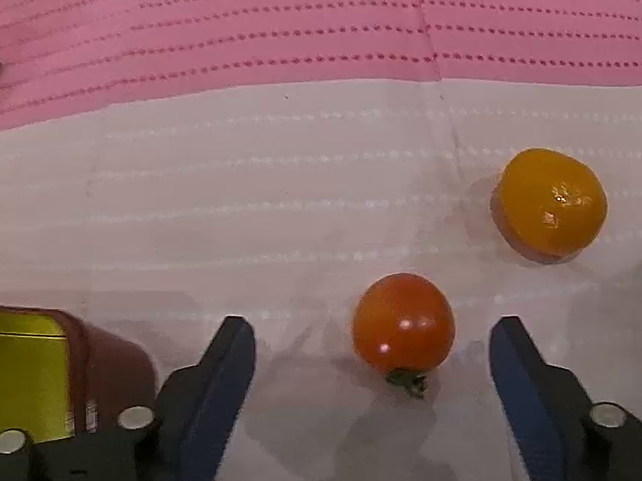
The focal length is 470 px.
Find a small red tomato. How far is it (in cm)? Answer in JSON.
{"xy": [405, 317], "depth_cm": 12.7}
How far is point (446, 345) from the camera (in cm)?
13.0
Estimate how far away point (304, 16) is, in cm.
21.5
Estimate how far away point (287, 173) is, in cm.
17.5
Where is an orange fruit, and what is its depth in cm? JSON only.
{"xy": [551, 201], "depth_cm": 14.3}
